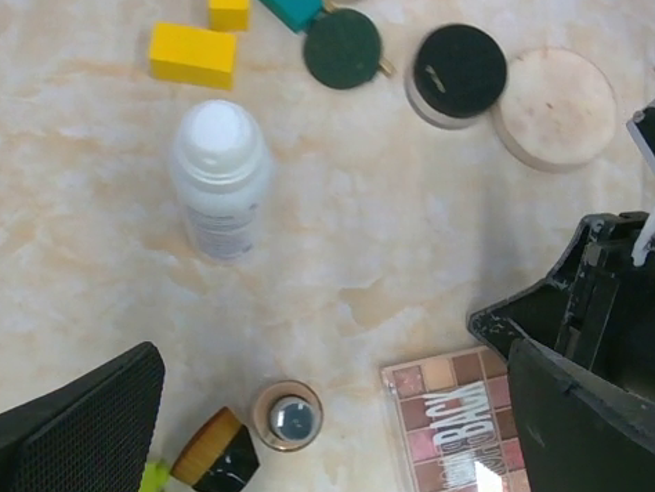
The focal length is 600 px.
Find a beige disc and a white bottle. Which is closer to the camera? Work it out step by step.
Beige disc: pixel (554, 112), depth ≈ 40.3 cm
White bottle: pixel (220, 156), depth ≈ 21.8 cm
Comparison: 21.8 < 40.3
Closer to the camera: white bottle
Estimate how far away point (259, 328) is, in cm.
36.1
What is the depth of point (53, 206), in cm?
35.4
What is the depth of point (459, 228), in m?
0.392
